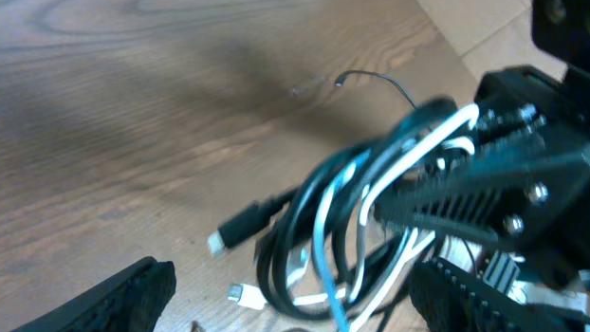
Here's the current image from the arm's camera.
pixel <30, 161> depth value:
30.4 cm
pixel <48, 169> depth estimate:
30.9 cm
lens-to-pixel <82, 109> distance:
34.3 cm
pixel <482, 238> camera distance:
14.2 cm
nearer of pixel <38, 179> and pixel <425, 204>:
pixel <425, 204>
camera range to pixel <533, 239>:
13.6 cm
